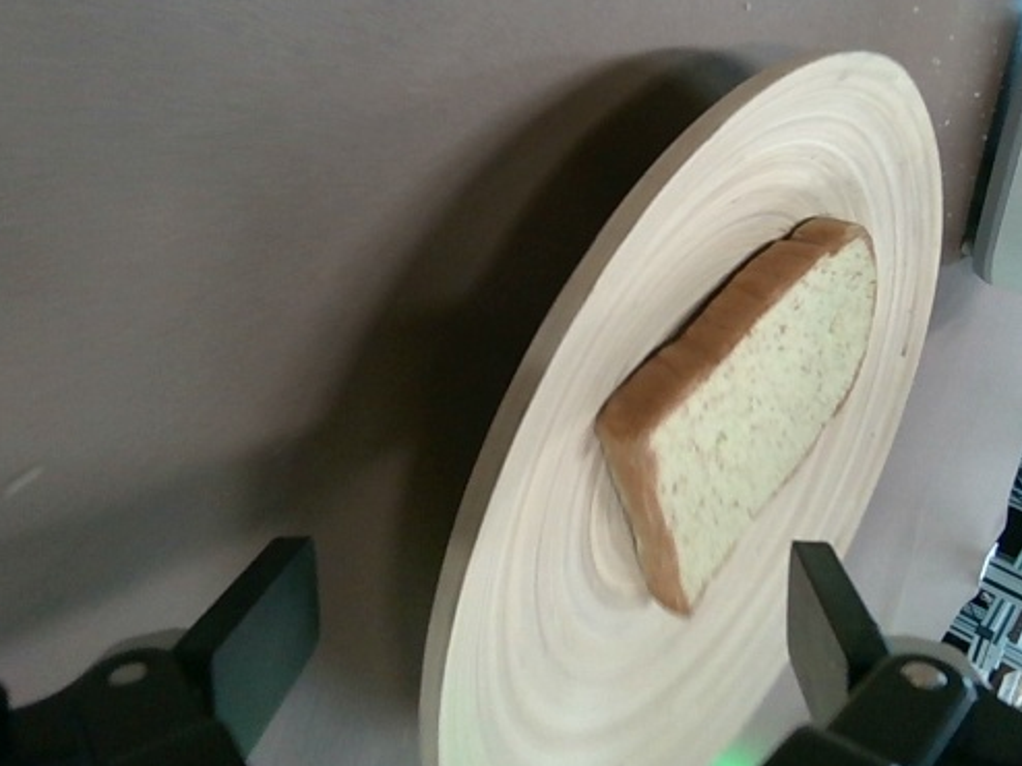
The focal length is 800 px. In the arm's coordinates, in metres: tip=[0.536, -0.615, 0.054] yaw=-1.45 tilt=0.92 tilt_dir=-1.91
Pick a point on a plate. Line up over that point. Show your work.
Plate: at (557, 663)
Going straight down, the gripper lands at: (492, 547)
Offset right in the image ≈ 0.030 m
Offset up in the image ≈ -0.077 m
Image right, in the arm's axes = (cos(yaw), sin(yaw)) = (cos(-1.45), sin(-1.45)) = (0.121, -0.993)
Image up, in the arm's axes = (-sin(yaw), cos(yaw)) = (0.993, 0.121)
Move = offset right * image right + offset up * image up = 0.030 * (0.121, -0.993) + (-0.077) * (0.993, 0.121) = (-0.073, -0.039) m
Goal = tip + move = (0.536, -0.615) + (-0.073, -0.039) = (0.463, -0.654) m
Length of the move = sqrt((-0.073)^2 + (-0.039)^2) = 0.083 m
Lined up before moving (within 0.02 m)? 0.083 >= 0.02, so no
